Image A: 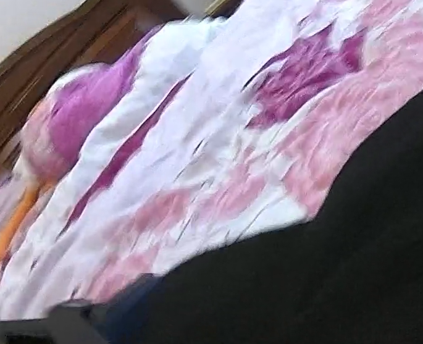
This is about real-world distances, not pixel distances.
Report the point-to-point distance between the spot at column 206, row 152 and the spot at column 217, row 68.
approximately 0.139 metres
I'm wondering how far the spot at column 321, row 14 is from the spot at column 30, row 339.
approximately 0.383 metres
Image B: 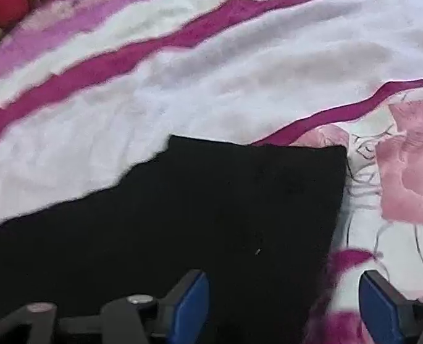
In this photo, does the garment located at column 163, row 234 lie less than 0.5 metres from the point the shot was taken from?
yes
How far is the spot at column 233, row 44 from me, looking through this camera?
approximately 0.392 metres
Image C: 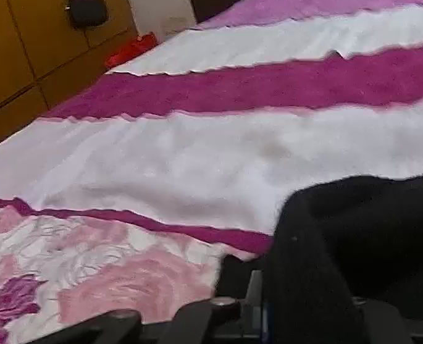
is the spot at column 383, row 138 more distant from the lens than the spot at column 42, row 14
no
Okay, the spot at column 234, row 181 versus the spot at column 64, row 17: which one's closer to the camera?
the spot at column 234, row 181
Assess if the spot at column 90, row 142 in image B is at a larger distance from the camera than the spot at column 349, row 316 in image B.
yes
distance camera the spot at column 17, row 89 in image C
approximately 1.986 metres
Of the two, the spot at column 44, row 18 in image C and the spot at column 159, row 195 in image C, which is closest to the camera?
the spot at column 159, row 195 in image C
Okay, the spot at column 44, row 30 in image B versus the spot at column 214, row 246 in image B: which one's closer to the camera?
the spot at column 214, row 246 in image B
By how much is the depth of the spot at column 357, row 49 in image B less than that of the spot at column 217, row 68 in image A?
0.166 metres
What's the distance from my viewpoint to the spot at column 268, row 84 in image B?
approximately 0.337 metres
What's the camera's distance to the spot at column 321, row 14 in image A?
approximately 0.393 metres
